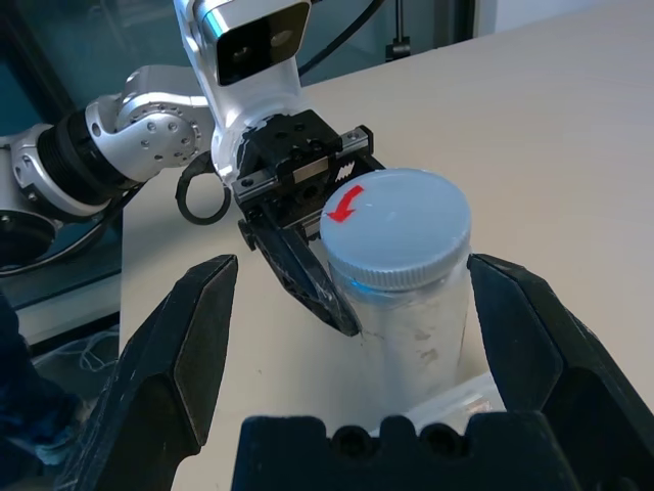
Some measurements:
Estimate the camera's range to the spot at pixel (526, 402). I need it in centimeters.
8.8
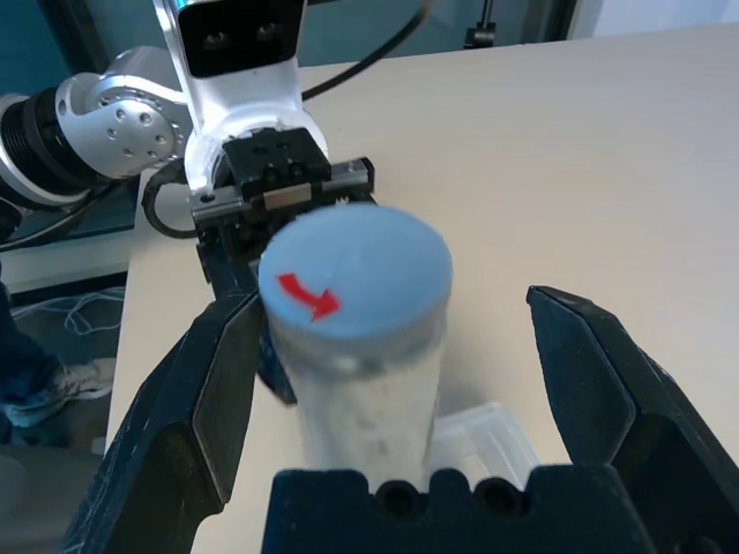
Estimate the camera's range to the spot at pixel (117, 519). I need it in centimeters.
6.1
